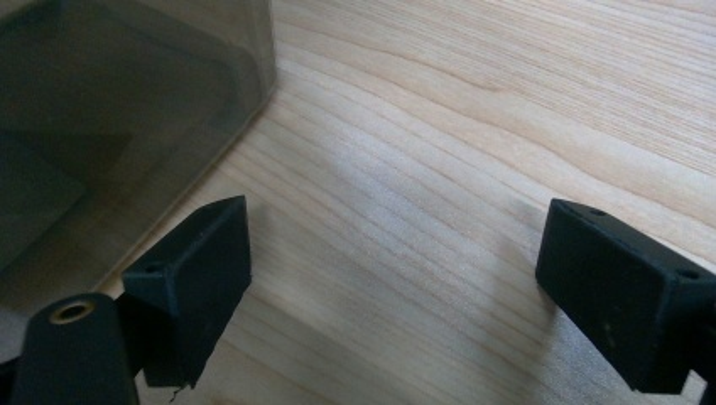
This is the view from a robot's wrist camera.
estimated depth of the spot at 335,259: 4 inches
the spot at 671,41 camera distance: 6 inches
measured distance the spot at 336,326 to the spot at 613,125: 5 inches
